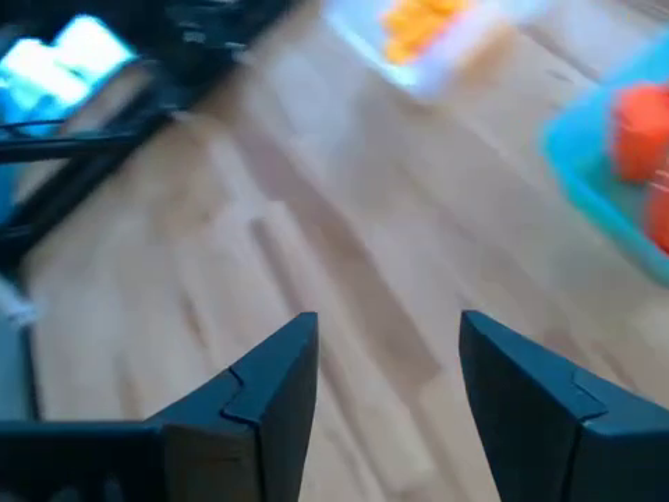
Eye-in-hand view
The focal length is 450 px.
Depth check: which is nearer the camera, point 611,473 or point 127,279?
point 611,473
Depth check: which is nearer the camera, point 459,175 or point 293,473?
point 293,473
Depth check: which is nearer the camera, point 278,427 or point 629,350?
point 278,427
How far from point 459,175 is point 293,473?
0.328 m
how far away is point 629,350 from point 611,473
0.272 m
